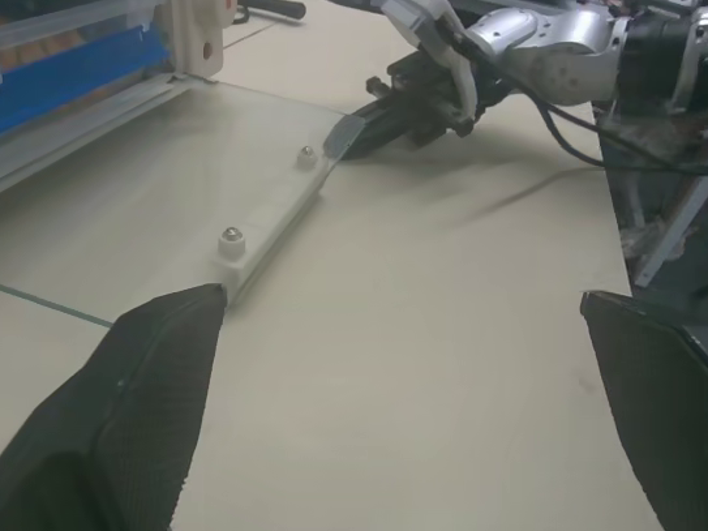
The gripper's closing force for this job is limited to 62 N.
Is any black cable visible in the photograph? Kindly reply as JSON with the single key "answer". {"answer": "yes"}
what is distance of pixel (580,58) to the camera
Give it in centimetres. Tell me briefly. Close to 34.9 centimeters.
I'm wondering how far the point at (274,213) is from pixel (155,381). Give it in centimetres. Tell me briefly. Roughly 22.9 centimeters.
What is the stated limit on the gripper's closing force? 62 N
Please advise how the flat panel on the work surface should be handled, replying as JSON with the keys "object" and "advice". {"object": "flat panel", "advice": "Grip it gently by the white strip along its edge and move it slowly, keeping clear of the other robotic arm."}
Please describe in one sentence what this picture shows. The picture shows a pale work surface viewed between two dark gripper fingers, with a flat panel bearing a white strip and two metal fasteners on the left and another robotic arm reaching in at the top.
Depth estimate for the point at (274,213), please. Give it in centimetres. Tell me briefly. Around 29.3 centimeters.
